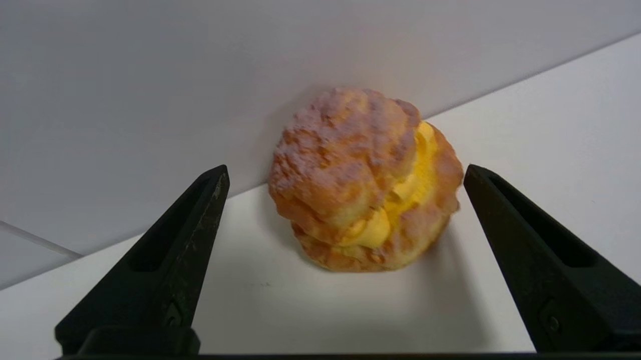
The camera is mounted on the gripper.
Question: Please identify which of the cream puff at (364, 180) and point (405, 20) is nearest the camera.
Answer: the cream puff at (364, 180)

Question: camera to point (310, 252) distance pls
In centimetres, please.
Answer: Looks like 13.8 centimetres.

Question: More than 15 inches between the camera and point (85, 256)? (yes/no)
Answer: no

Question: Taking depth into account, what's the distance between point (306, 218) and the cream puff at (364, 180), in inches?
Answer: Approximately 1.1 inches.

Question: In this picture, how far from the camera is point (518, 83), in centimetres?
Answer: 18.6 centimetres or so.

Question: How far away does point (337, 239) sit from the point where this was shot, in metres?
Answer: Roughly 0.120 metres from the viewpoint.

